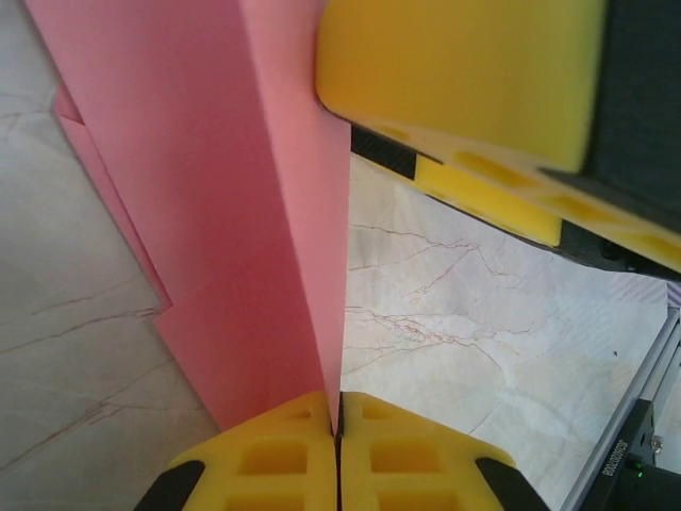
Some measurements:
1. I'd like to know which is nearer the camera: the point at (221, 386) or the point at (409, 81).
The point at (409, 81)
2. Report the depth value at the point at (609, 396).
29.7cm
3. Now find how far the point at (609, 396) is from the point at (270, 323).
31.1cm
